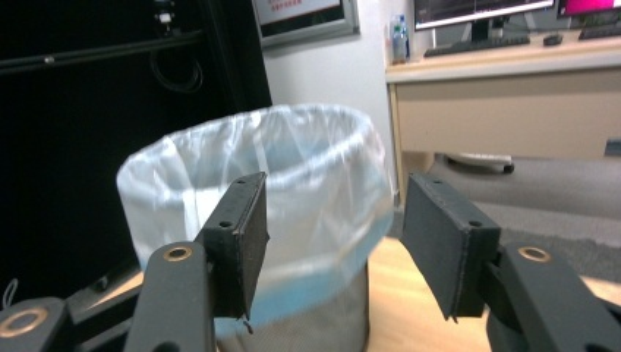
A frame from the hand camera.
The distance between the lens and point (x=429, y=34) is 184 centimetres.
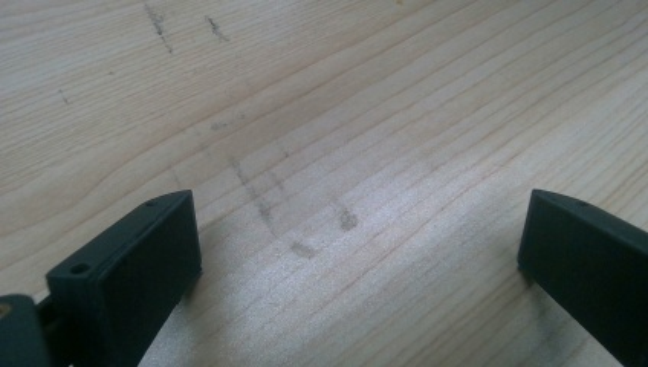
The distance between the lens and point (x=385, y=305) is 10 centimetres.
